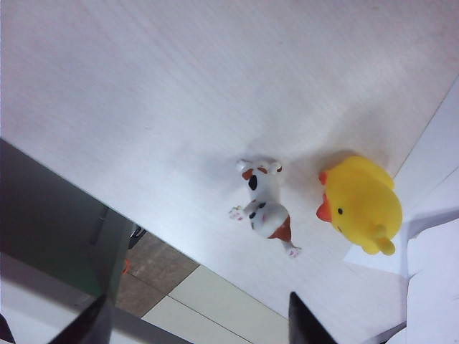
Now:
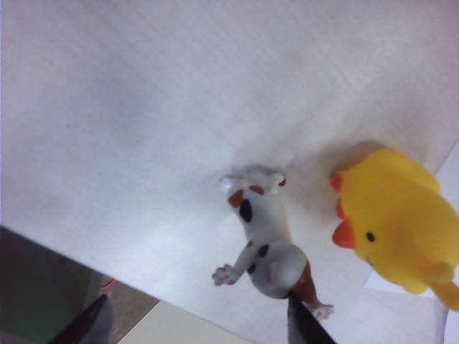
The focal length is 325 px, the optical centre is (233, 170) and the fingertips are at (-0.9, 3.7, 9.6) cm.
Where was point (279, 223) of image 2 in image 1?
[274, 192]
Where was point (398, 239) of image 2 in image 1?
[356, 211]
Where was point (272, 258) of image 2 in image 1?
[266, 209]
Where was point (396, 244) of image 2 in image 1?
[355, 215]
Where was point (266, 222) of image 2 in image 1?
[266, 190]
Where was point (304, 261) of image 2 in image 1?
[286, 214]
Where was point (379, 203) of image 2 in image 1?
[348, 190]
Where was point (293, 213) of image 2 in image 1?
[292, 199]
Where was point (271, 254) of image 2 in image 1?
[266, 207]
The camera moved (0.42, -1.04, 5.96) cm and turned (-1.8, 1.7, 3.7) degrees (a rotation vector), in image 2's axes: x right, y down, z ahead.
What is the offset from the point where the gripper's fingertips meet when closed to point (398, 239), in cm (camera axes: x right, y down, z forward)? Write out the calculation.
In image 1: (356, 211)
Lens distortion: small
Corrected for the turn = (356, 211) rotated by (1.8, -1.7, -3.7) degrees = (347, 193)
Shift in x = 347 - 398 = -51 px
Pixels from centre = 347 - 233 = 114 px
Depth = (focal length · move right - pixels from centre · move ahead) / shift = (325 · 0.42 - 114 · 5.96) / (-51) = (136.5 - 679.44) / (-51) = -542.94 / (-51) = 10.6 cm
Right of the camera = (x - centre x) · depth / focal length = (398 - 233) · 10.6 / 325 = 5.4 cm
Down from the camera = (y - centre y) · depth / focal length = (239 - 170) · 10.6 / 325 = 2.3 cm
From the fingertips = (right, down, depth) - fingertips = (5.4, 2.3, 10.6) - (-0.9, 3.7, 9.6) = (6.3, -1.4, 1.0) cm
Between the fingers? no
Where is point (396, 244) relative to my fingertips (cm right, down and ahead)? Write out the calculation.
In image 1: (355, 215)
Lens distortion: small
Corrected for the turn = (355, 215) rotated by (1.8, -1.7, -3.7) degrees = (346, 197)
Shift in x = 346 - 396 = -50 px
Pixels from centre = 346 - 233 = 113 px
Depth = (focal length · move right - pixels from centre · move ahead) / shift = (325 · 0.42 - 113 · 5.96) / (-50) = (136.5 - 673.48) / (-50) = -536.98 / (-50) = 10.7 cm
Right of the camera = (x - centre x) · depth / focal length = (396 - 233) · 10.7 / 325 = 5.4 cm
Down from the camera = (y - centre y) · depth / focal length = (244 - 170) · 10.7 / 325 = 2.4 cm
From the fingertips = (right, down, depth) - fingertips = (5.4, 2.4, 10.7) - (-0.9, 3.7, 9.6) = (6.3, -1.3, 1.1) cm
Between the fingers? no
